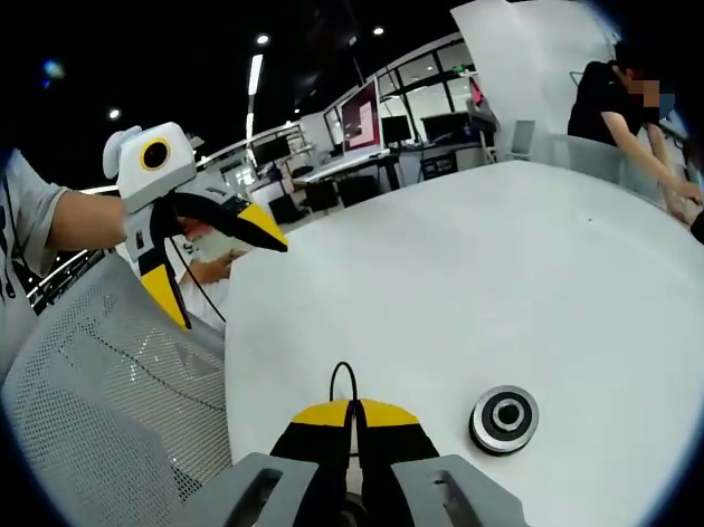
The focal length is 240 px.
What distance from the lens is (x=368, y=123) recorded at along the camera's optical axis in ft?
2.092

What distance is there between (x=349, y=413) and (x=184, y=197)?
0.668 feet

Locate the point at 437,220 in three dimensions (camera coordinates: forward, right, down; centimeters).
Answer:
(36.5, 13.8, -7.1)

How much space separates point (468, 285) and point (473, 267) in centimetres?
3.1

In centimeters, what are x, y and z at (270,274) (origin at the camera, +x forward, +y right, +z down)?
(36.5, -13.0, 1.6)

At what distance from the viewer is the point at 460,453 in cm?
9.1

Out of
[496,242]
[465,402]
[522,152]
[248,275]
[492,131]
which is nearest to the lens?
[465,402]

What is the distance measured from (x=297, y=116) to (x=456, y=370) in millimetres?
5173

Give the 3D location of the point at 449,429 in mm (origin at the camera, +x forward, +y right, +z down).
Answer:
(108, 59, 99)

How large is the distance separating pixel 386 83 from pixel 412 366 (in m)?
4.563

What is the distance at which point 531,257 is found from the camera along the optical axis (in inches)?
8.44

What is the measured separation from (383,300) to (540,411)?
17.4cm

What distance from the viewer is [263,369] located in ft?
0.635

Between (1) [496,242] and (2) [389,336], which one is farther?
(1) [496,242]

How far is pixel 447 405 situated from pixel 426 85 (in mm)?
4033

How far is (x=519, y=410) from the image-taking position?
86 millimetres

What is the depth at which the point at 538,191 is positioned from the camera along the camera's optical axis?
37.7 cm

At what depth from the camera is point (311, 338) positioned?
0.698ft

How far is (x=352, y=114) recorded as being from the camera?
730 mm

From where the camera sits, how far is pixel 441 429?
11.0 cm

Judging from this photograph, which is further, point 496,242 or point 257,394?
point 496,242

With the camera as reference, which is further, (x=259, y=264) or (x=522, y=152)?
(x=522, y=152)

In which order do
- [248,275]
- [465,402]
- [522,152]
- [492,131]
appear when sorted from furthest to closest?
[492,131] → [522,152] → [248,275] → [465,402]
